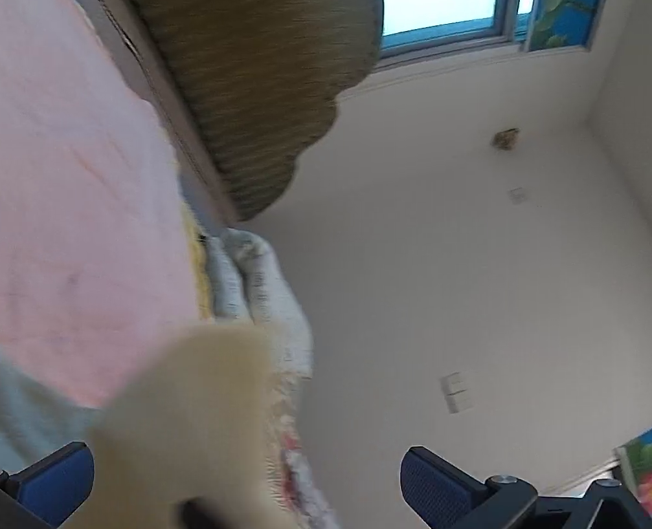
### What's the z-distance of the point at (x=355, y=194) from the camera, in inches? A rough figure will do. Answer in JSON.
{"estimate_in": 102}

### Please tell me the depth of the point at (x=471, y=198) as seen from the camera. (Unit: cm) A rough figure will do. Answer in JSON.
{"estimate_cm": 253}

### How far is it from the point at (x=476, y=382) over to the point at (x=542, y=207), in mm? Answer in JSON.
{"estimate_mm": 1054}

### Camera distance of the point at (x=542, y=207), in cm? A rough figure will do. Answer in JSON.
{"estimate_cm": 249}

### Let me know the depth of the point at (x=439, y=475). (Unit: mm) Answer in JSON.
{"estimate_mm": 108}

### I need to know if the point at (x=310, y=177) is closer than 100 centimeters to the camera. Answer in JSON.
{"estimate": false}

